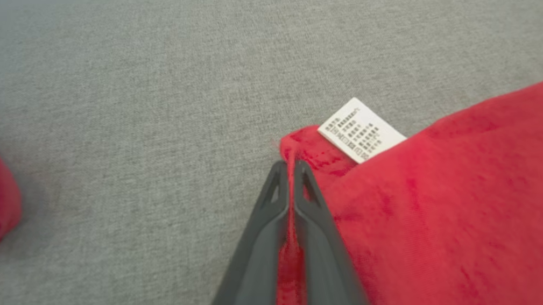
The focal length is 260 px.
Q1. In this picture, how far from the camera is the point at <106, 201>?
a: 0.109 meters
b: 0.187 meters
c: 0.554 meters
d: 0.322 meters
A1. a

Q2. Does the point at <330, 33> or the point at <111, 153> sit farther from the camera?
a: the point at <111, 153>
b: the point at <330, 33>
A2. b

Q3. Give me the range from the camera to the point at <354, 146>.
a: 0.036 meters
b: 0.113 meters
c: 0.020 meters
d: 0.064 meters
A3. b

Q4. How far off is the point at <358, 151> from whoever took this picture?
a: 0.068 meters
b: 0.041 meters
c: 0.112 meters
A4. c

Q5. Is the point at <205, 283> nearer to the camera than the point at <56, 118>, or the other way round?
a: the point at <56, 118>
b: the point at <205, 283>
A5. b

